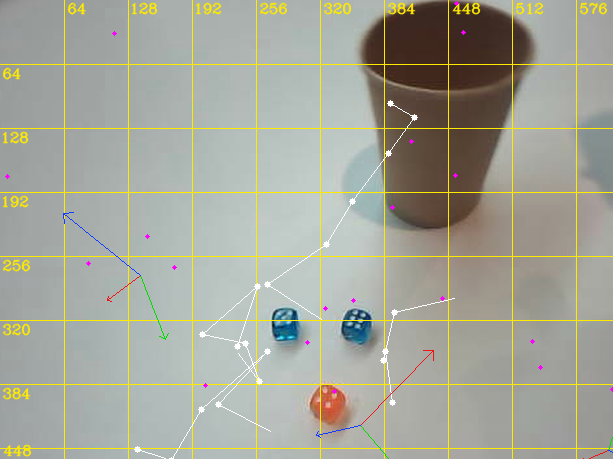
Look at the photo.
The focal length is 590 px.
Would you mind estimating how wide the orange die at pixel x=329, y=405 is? ~1.6 centimetres
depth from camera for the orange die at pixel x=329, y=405 ~24.7 centimetres
